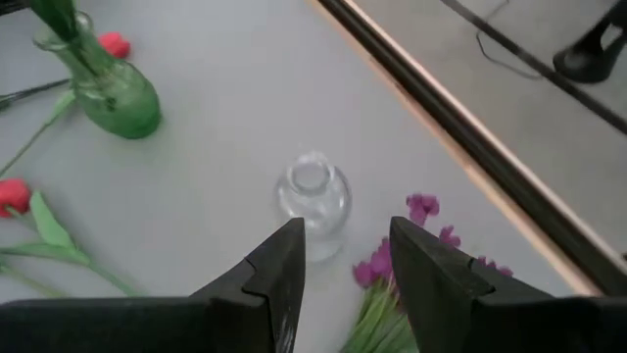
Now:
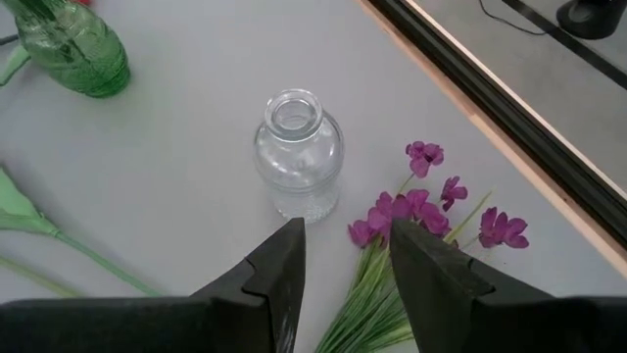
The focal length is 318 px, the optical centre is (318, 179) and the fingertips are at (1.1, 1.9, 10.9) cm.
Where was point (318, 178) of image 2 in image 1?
[328, 227]
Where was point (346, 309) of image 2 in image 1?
[348, 346]
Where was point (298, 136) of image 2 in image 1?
[313, 193]
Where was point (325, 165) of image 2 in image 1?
[335, 215]
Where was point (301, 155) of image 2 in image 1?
[314, 208]
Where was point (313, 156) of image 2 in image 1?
[324, 208]
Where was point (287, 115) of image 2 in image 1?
[304, 175]
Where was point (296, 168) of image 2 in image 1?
[309, 218]
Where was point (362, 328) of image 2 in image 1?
out of view
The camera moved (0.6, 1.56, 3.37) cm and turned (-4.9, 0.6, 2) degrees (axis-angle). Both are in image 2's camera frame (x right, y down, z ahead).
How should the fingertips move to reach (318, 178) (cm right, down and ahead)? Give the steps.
Same point in image 1: (328, 227)
Lens distortion: small
With the camera's turn undone = (328, 227) rotated by (4.9, -0.6, -2) degrees = (326, 199)
Disparity in y = 199 - 178 = 21 px
Pixels from centre = 199 - 179 = 20 px
Depth = (focal length * move down - pixels from centre * move ahead) / disparity = (318 * 1.56 - 20 * 3.37) / 21 = (496.08 - 67.4) / 21 = 428.68 / 21 = 20.4 cm
Right of the camera = (x - centre x) * depth / focal length = (318 - 318) * 20.4 / 318 = 0.0 cm
Down from the camera = (y - centre y) * depth / focal length = (178 - 179) * 20.4 / 318 = -0.1 cm
Offset = (right, down, depth) - fingertips = (0.0, -0.1, 20.4) - (1.1, 1.9, 10.9) = (-1.1, -2.0, 9.5) cm
Would closing now pinch that exact spot? no
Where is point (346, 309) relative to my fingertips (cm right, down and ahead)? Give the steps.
Same point in image 1: (348, 346)
Lens distortion: small
With the camera's turn undone = (348, 346) rotated by (4.9, -0.6, -2) degrees = (349, 312)
Disparity in x = 349 - 346 = 3 px, too small to triangulate
Estimated depth ~ 25.4 cm
Right of the camera = (x - centre x) * depth / focal length = (346 - 318) * 25.4 / 318 = 2.2 cm
Down from the camera = (y - centre y) * depth / focal length = (309 - 179) * 25.4 / 318 = 10.4 cm
Offset = (right, down, depth) - fingertips = (2.2, 10.4, 25.4) - (1.1, 1.9, 10.9) = (1.1, 8.5, 14.5) cm
Would closing now pinch that exact spot? no
